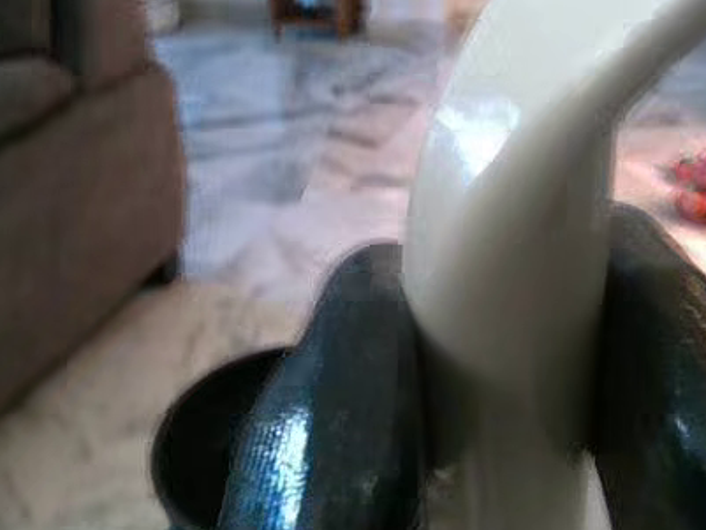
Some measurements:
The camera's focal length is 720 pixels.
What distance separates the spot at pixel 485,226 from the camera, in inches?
2.5 in
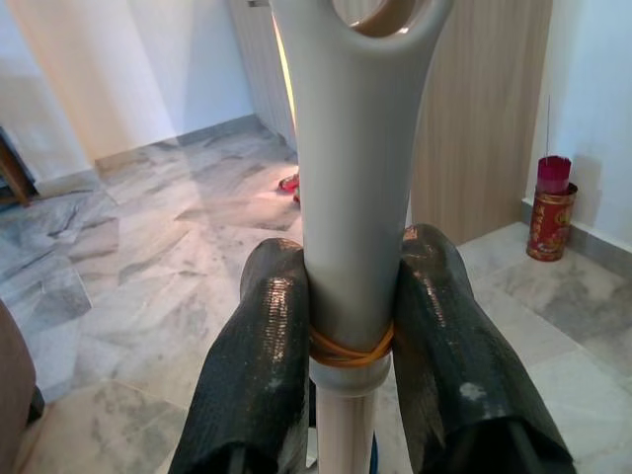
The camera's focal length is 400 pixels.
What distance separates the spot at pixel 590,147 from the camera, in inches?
43.6 in
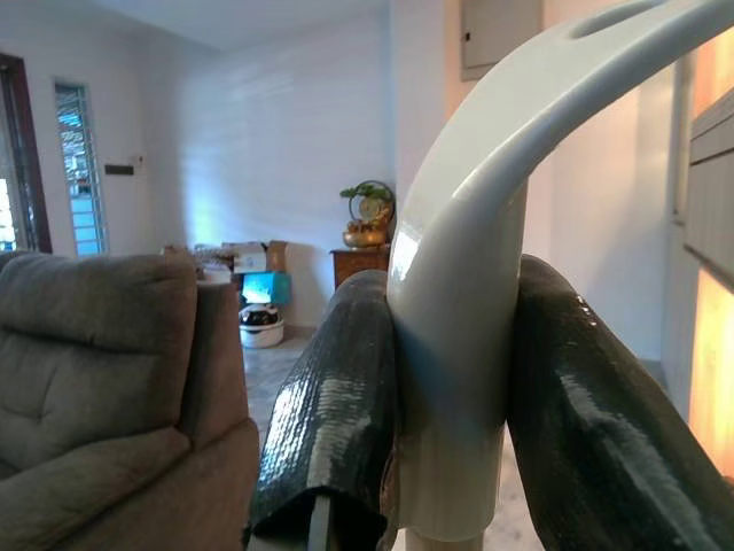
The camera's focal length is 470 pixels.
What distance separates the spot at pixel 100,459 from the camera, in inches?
37.4 in
